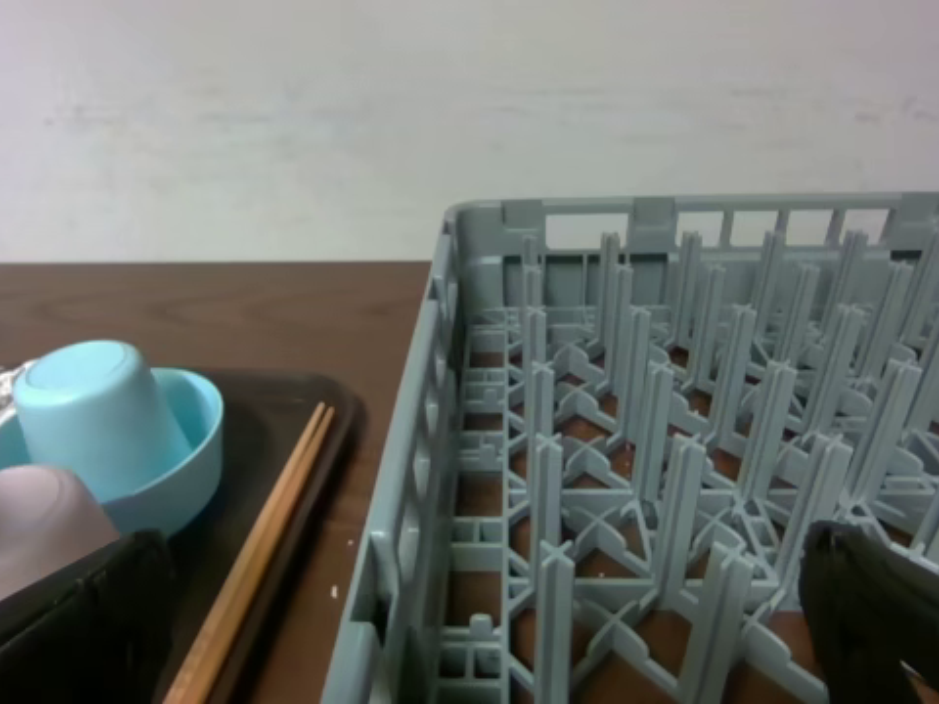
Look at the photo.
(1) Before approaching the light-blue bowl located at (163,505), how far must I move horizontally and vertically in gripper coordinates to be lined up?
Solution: left by 15.2 centimeters, down by 12.5 centimeters
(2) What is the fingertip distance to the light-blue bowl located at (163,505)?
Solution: ~26.4 centimeters
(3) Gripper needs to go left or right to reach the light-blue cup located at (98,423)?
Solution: left
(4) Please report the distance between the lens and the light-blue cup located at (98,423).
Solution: ~29.1 centimeters
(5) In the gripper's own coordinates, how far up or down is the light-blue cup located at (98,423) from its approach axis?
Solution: down by 8.1 centimeters
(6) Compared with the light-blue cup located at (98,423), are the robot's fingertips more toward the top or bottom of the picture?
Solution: bottom
